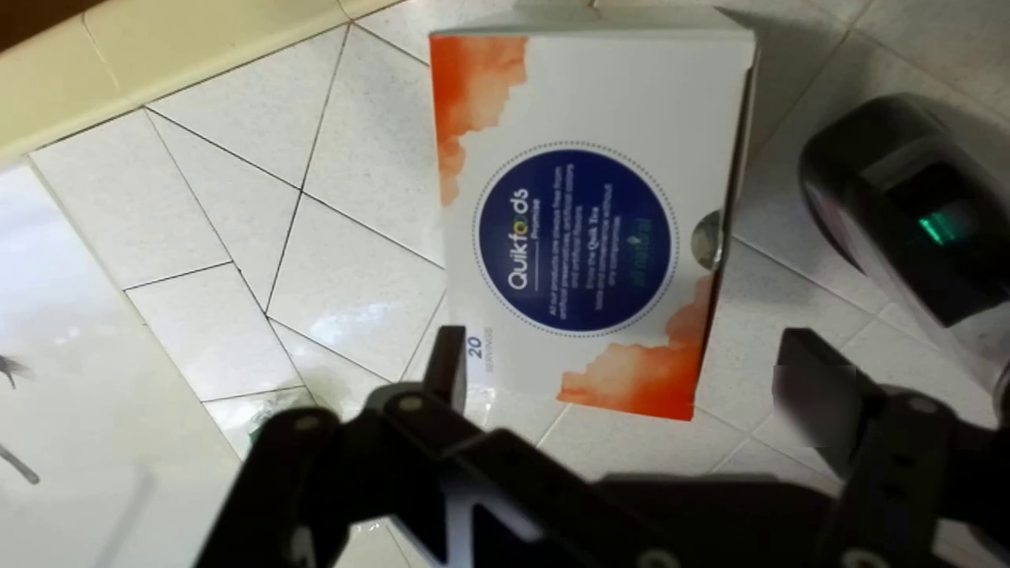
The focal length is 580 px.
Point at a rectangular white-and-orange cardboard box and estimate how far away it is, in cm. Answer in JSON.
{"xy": [594, 97], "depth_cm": 17.2}
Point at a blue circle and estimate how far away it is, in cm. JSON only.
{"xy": [570, 203], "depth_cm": 18.8}
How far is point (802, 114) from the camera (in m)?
0.282
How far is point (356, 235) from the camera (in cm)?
36.9
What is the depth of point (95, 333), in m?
0.711
